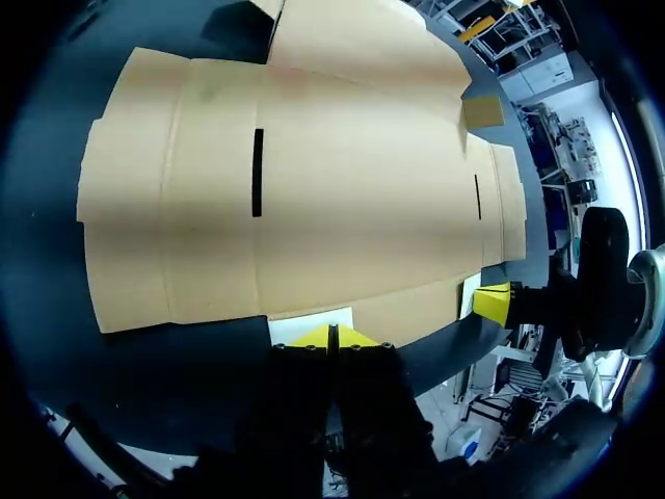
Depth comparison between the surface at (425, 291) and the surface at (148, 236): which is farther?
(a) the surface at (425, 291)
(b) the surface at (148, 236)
a
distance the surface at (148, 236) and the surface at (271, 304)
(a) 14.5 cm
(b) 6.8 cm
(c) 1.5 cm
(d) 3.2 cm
b
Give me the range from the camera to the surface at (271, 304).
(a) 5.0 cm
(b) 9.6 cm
b
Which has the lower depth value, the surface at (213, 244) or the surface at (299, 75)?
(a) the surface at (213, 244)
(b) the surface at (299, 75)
a
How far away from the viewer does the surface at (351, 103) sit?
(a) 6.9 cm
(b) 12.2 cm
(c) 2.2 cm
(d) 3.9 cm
b
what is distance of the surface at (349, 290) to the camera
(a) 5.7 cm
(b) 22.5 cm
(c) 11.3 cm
c
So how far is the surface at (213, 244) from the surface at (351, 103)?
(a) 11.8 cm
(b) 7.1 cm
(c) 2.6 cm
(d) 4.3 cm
a
